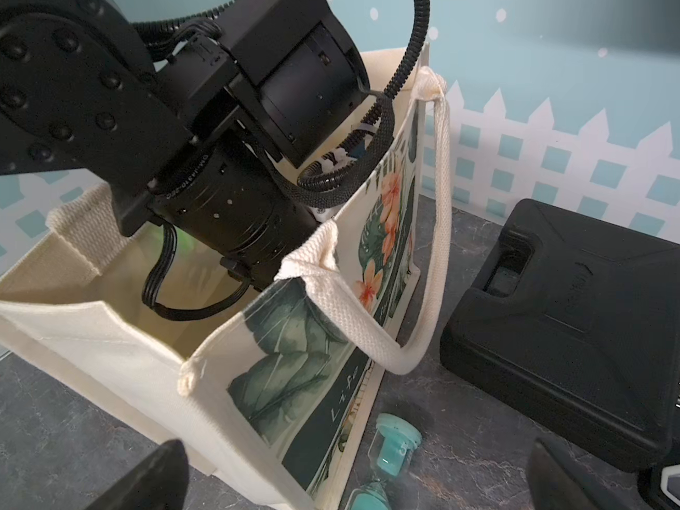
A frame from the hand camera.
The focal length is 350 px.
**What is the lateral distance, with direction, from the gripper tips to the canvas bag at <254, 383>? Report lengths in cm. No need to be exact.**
My estimate is 5 cm left.

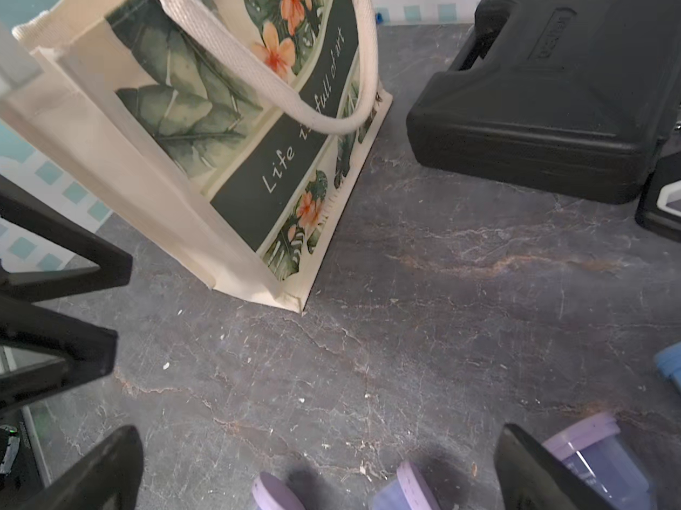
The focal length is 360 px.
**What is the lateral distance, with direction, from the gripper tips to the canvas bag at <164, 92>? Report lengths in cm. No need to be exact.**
My estimate is 9 cm left.

